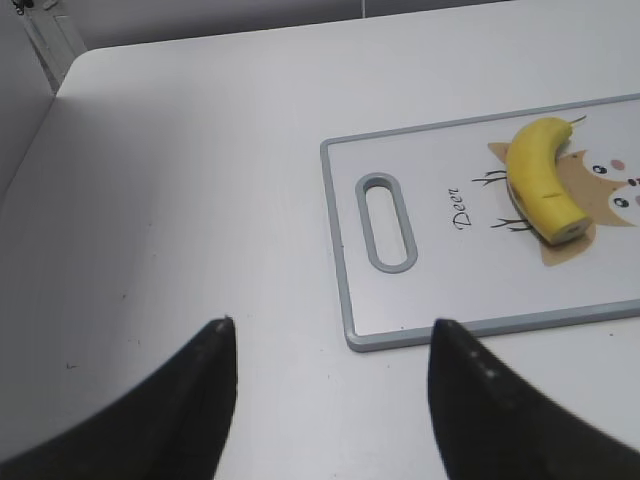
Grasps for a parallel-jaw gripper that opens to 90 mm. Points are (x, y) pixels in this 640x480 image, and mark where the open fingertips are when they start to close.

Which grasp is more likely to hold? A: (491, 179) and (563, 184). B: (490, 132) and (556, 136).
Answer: A

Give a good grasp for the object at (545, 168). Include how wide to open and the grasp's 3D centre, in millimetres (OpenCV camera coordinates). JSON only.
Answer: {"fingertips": [[491, 188], [569, 178]], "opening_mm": 67, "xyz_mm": [178, -36, 424]}

